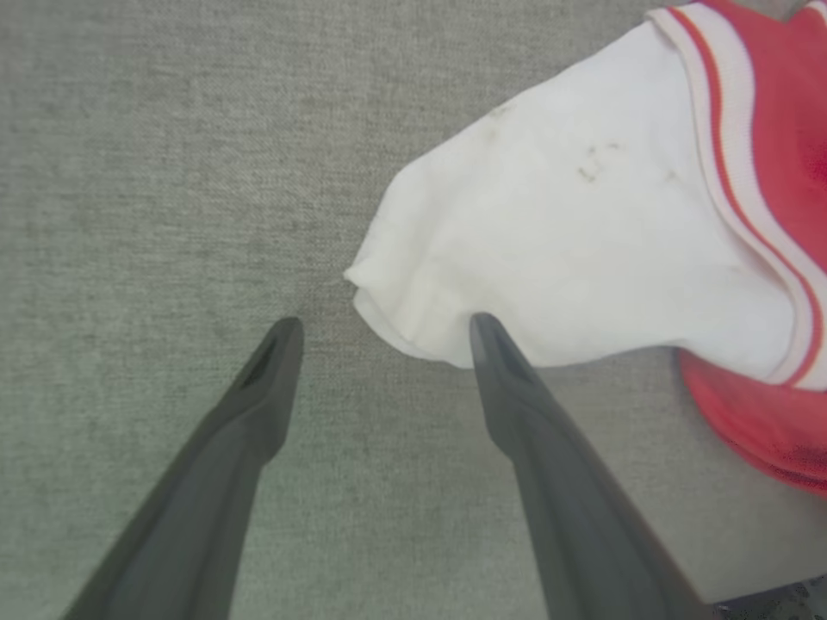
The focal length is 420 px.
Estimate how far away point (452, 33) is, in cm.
12.1
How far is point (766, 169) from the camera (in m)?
0.117
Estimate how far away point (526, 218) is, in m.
0.121
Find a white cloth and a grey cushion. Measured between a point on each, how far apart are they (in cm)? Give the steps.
White cloth: pixel (548, 226), depth ~ 12.2 cm
Grey cushion: pixel (130, 156), depth ~ 10.8 cm
Difference across the image ~ 11.3 cm
Depth difference = 12.2 - 10.8 = 1.4 cm
Distance = sqrt(difference across the image**2 + depth difference**2) = sqrt(11.3**2 + 1.4**2) = 11.4 cm
